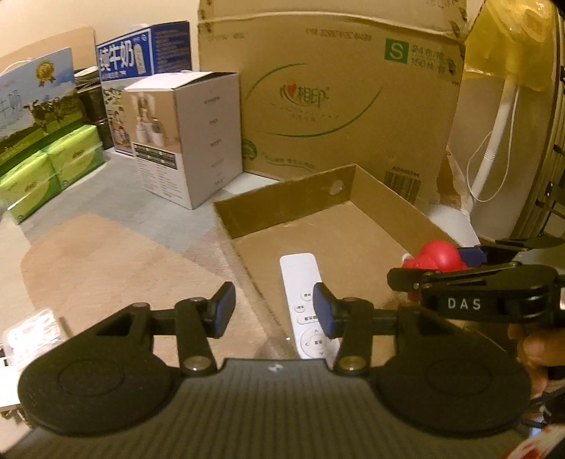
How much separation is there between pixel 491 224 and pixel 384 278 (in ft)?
3.379

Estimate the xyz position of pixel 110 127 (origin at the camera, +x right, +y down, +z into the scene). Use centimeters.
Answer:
(-39.2, -22.9, 50.8)

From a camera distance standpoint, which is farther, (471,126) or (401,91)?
(471,126)

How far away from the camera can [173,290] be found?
0.883 ft

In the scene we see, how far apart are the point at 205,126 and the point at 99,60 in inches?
14.59

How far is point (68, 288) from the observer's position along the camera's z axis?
0.825ft

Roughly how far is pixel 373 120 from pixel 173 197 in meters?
0.310

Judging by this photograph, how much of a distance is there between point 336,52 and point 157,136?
26.2 centimetres

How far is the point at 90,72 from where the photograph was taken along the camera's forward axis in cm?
92.6

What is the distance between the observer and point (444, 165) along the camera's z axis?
1.691 ft

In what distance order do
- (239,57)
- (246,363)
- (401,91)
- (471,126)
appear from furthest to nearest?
(471,126) → (239,57) → (401,91) → (246,363)

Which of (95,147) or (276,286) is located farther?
(95,147)

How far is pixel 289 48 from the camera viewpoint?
0.298 meters

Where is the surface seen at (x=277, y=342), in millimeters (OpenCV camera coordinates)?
(2, 100, 206)

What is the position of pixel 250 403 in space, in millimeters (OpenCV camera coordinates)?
(-5, 39, 47)

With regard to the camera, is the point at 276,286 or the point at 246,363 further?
the point at 276,286

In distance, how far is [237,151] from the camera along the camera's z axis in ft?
1.395

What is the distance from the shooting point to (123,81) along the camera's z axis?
401 mm

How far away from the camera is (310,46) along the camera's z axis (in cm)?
28.4

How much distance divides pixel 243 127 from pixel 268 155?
64mm

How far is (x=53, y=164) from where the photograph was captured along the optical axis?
0.382 meters

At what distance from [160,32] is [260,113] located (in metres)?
0.230

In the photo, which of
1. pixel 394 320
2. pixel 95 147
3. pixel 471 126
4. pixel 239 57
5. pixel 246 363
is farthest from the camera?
pixel 471 126
